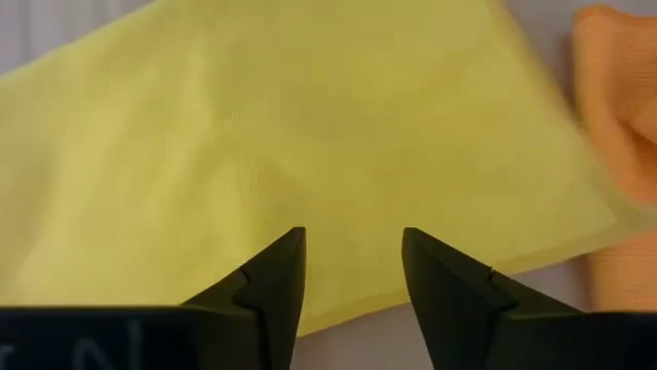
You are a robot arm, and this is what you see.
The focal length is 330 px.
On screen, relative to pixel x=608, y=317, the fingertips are higher.
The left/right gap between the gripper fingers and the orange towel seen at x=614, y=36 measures 11.0 centimeters to the right.
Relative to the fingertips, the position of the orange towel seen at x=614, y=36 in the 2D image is higher.
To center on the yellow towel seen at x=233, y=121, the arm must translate left.
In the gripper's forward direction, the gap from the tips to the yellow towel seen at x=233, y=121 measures 8.0 centimeters.
